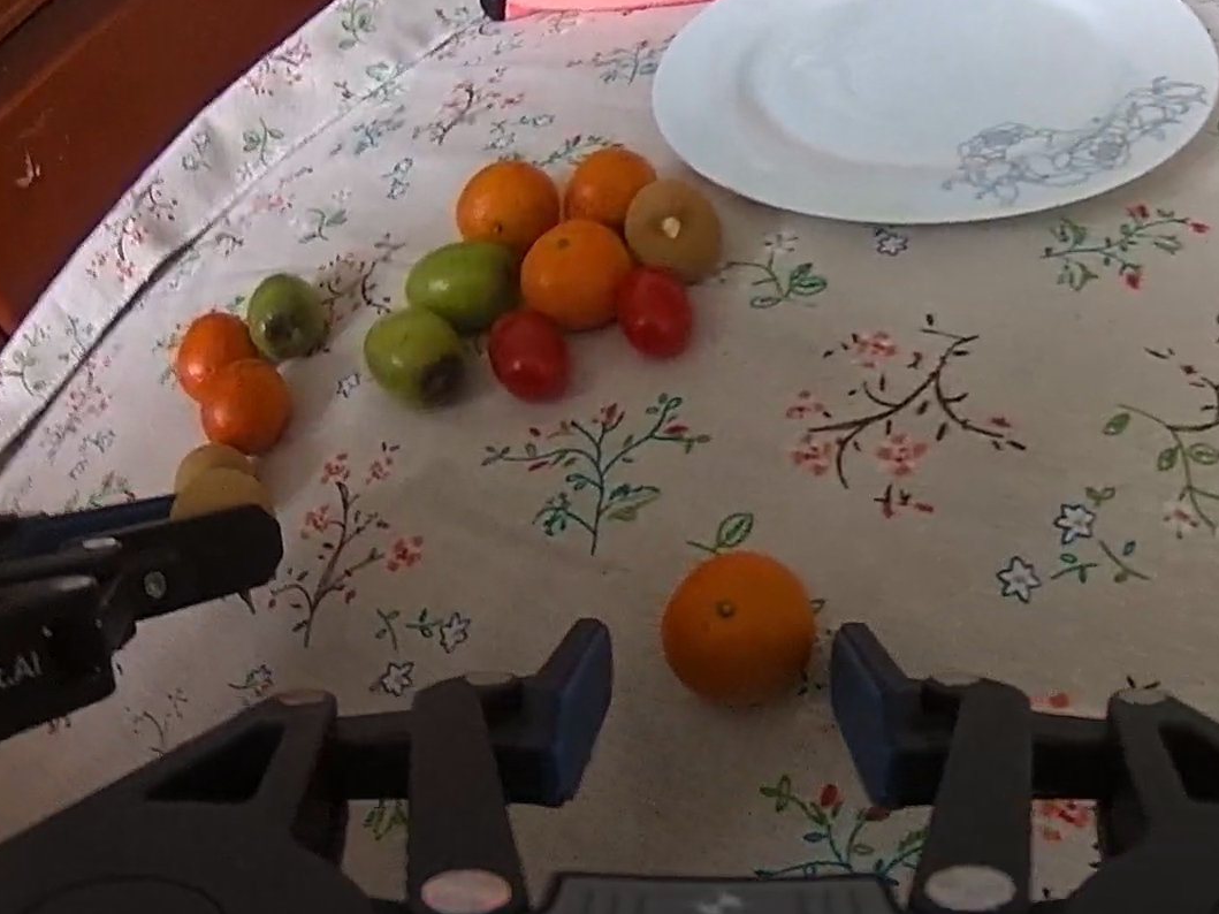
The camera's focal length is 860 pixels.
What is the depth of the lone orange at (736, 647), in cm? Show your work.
Real span ≈ 3.0 cm
Endpoints: (728, 704), (750, 550)
Span in the image = sqrt((750 - 728)^2 + (704 - 550)^2) = 156 px
Distance from the camera = focal length * real span / span in the image = 860 * 3.0 / 156 = 16.5 cm
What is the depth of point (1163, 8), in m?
0.260
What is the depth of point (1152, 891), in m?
0.052
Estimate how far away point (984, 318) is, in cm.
21.4
